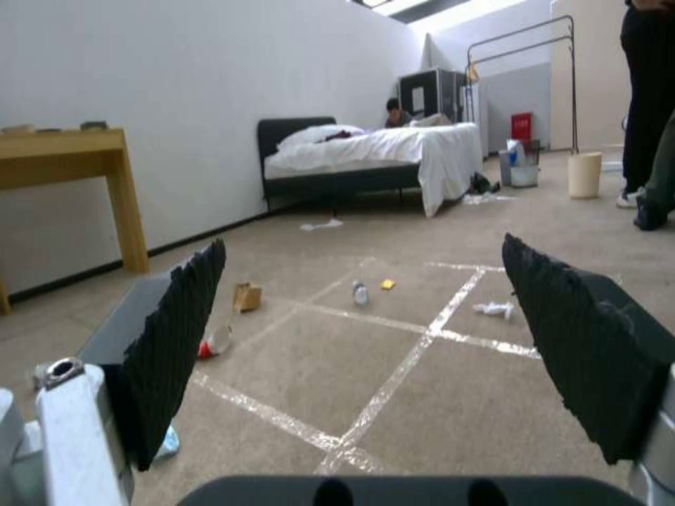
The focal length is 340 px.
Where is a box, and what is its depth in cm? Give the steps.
Position in the image: (246, 296)
Edge pixels: (234, 296), (261, 299)
Size in the image = √((261 − 234)² + (299 − 296)²) = 27 px
True size ≈ 12.8 cm
Depth = focal length × true size ÷ size in the image = 340 × 12.8 ÷ 27 = 161.2 cm
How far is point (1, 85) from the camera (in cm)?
220.8
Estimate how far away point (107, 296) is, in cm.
210.6
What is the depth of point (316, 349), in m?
1.193
